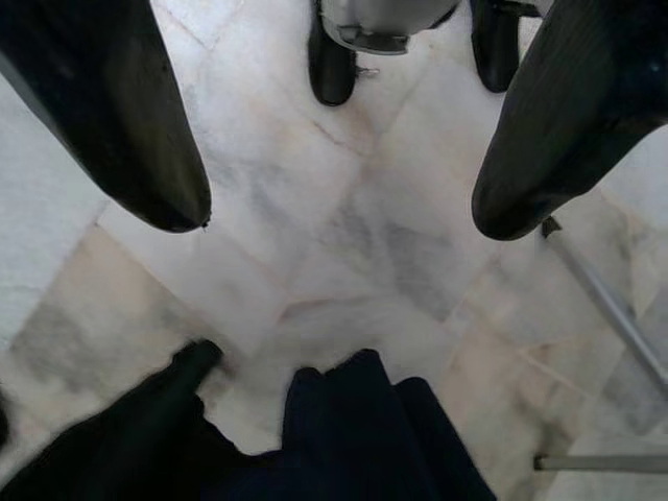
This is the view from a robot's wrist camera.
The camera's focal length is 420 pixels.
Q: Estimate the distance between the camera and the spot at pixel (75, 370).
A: 61.1 cm
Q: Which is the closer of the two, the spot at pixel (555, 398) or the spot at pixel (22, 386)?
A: The spot at pixel (22, 386)
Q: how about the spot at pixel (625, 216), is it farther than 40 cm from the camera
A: Yep
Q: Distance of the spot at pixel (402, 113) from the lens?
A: 61.7 cm
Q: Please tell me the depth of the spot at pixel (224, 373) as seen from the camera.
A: 64.4 cm
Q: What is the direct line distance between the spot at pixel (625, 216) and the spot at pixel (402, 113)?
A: 42.9 cm
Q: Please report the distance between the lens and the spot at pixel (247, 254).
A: 62.2 cm
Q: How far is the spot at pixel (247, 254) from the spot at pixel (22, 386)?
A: 38.3 cm
